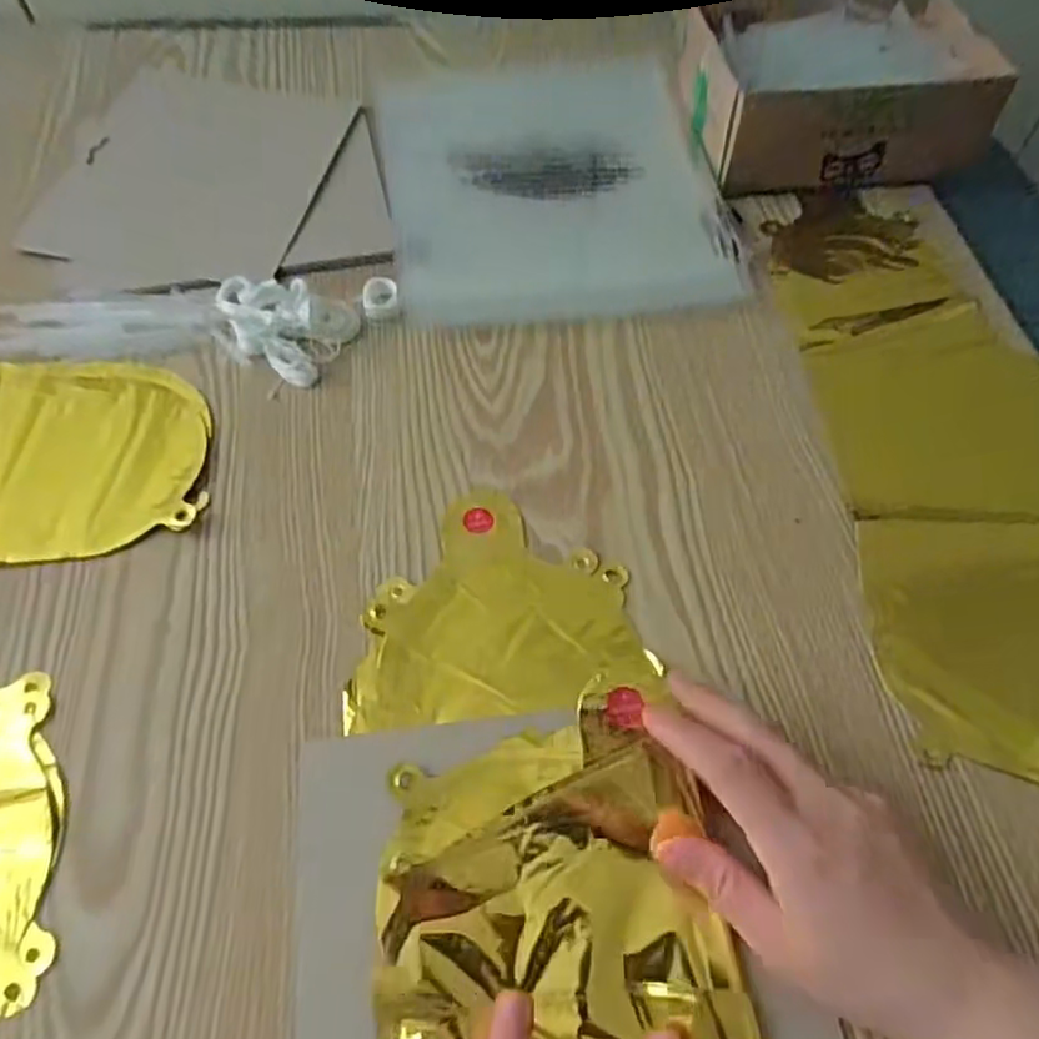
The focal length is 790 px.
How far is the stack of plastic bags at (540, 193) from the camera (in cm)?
52.6
